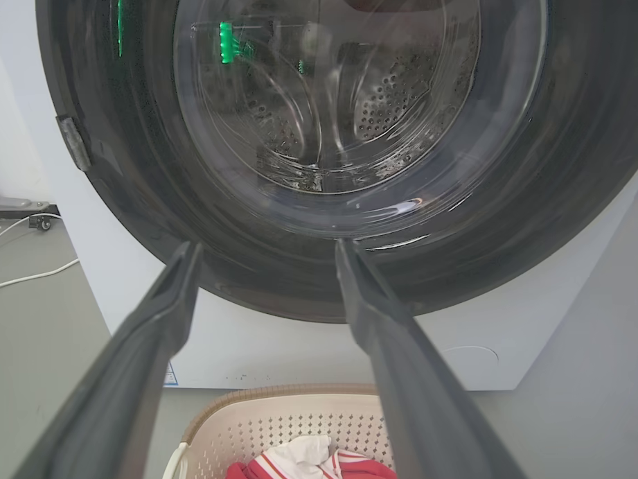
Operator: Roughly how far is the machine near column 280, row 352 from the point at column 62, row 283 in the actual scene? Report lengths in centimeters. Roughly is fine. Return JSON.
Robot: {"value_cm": 64}
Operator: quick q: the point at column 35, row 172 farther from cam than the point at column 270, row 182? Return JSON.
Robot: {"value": true}
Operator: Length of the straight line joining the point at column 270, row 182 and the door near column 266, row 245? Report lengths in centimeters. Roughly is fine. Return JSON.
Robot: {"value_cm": 7}
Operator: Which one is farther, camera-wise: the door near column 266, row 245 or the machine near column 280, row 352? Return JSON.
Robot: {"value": "machine"}
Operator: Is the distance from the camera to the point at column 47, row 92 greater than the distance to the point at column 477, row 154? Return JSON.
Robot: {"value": false}
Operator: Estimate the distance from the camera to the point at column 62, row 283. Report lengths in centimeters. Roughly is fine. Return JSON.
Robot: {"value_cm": 77}
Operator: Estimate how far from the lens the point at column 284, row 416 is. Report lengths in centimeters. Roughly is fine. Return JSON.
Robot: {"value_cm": 44}
